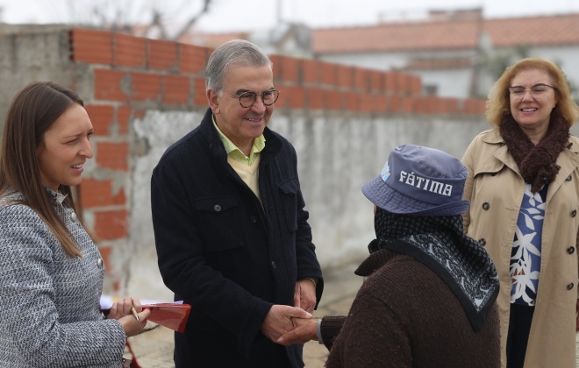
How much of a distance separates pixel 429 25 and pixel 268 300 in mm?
31933

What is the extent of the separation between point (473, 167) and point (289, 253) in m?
1.36

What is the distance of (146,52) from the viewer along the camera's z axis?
489 cm

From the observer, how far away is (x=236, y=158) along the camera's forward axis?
279 cm

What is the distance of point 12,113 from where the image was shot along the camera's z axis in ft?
6.93

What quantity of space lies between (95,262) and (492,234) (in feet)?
6.75

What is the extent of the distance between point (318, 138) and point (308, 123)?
0.29 m

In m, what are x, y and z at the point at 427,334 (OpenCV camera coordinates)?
(0.36, 0.39, 1.78)

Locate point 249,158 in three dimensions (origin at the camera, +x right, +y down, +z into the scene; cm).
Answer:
(-16, -11, 282)

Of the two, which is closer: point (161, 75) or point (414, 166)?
point (414, 166)

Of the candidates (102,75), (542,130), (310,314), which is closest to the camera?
(310,314)

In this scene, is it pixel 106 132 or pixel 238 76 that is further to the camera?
pixel 106 132

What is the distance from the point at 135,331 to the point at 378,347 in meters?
0.89

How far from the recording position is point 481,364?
1.87 metres

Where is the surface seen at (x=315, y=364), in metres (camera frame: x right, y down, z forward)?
(0.17, 1.18, 4.44)

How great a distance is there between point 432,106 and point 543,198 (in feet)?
19.1

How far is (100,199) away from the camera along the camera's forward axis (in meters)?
4.59

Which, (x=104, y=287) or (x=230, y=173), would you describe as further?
(x=104, y=287)

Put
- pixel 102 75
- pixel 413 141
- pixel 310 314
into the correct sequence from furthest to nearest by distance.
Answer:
1. pixel 413 141
2. pixel 102 75
3. pixel 310 314

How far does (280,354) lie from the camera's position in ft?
9.12

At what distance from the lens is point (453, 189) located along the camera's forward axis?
1.95 m

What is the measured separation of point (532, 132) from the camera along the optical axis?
366cm

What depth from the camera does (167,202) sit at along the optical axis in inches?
102
